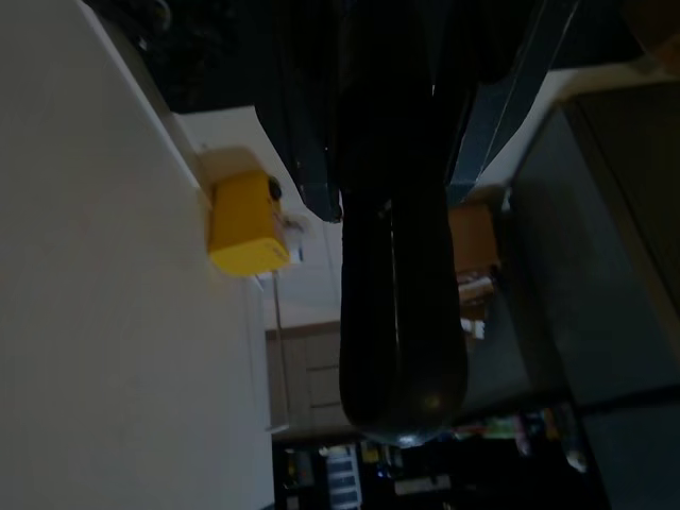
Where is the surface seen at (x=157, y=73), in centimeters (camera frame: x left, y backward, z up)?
(41.6, -97.2, 42.3)

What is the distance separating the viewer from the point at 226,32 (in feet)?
2.873

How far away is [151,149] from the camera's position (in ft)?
3.207

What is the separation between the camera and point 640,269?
101.2 cm

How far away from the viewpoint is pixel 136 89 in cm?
92.4

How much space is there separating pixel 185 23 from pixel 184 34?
0.125ft

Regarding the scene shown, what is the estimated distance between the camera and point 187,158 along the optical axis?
1165mm

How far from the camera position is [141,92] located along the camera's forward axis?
937 millimetres

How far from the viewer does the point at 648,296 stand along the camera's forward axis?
99.3 centimetres

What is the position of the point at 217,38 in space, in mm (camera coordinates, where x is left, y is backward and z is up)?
(246, -853, 441)

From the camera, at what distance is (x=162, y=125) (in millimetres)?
1017

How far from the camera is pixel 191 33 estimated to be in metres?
0.854

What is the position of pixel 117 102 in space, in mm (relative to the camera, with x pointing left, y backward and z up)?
(449, -857, 315)
